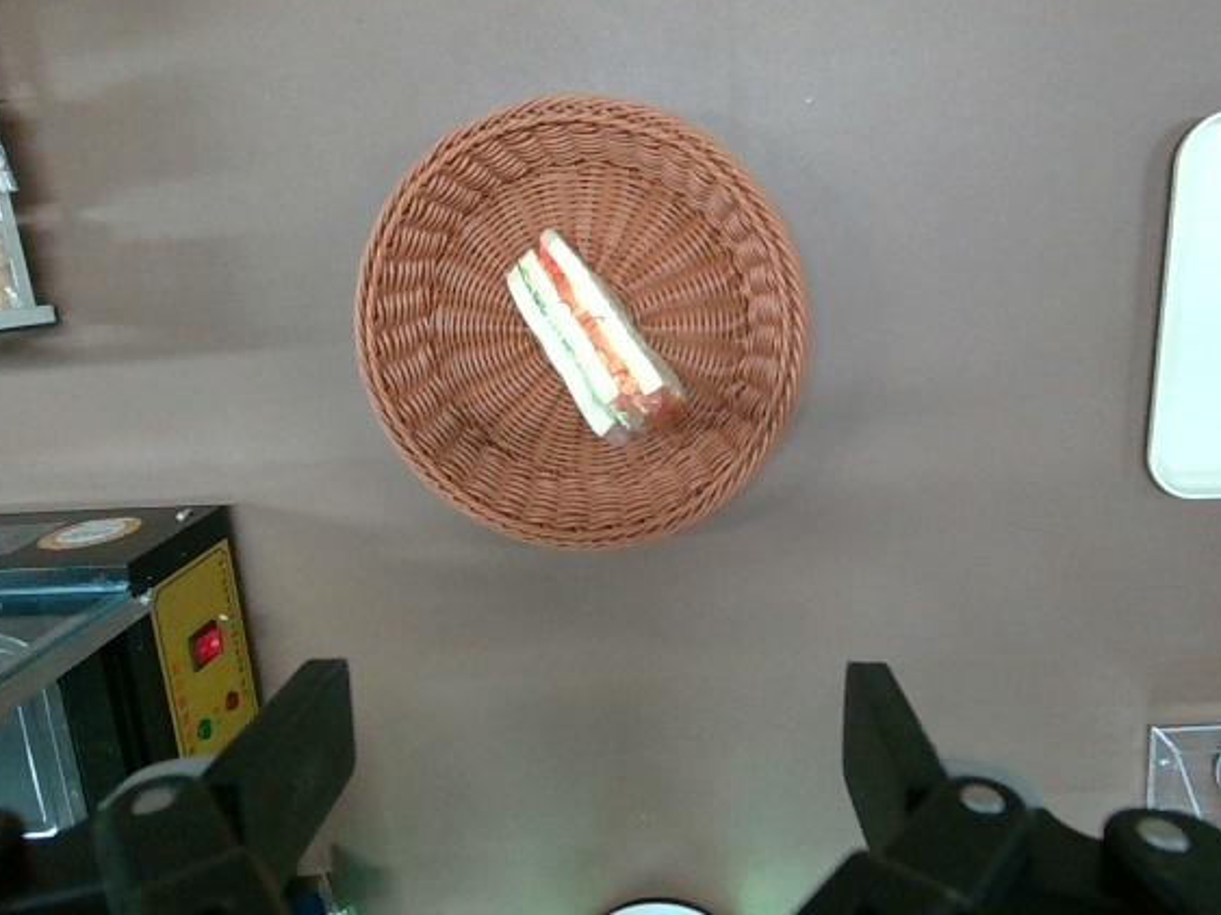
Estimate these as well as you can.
- the sandwich width: 0.053 meters.
